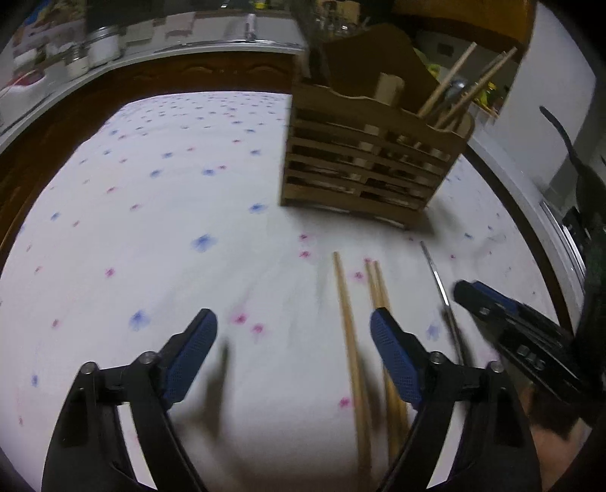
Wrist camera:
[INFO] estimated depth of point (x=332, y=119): 14.7 cm
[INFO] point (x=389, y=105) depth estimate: 12.9 cm
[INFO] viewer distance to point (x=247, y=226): 19.7 cm
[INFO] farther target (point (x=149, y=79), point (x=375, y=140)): point (x=149, y=79)
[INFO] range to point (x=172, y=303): 14.6 cm
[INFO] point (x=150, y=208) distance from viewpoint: 19.1 cm
